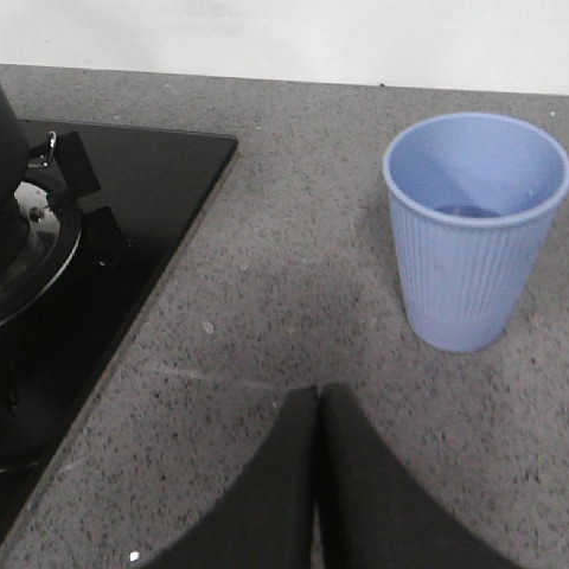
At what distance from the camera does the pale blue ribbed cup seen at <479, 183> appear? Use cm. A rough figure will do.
31cm
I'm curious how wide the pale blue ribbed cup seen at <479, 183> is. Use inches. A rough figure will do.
3in
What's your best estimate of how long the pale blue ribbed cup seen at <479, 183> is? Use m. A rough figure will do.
0.12m
